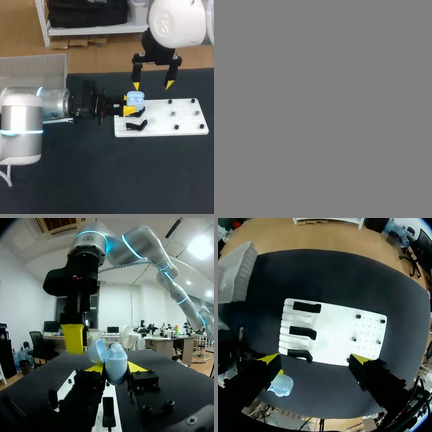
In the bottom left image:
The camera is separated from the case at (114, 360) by 3.3 inches.
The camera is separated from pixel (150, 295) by 102.7 inches.
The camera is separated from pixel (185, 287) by 88.3 inches.
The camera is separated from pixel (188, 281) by 71.8 inches.
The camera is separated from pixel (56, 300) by 118.9 inches.
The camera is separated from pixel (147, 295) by 102.9 inches.
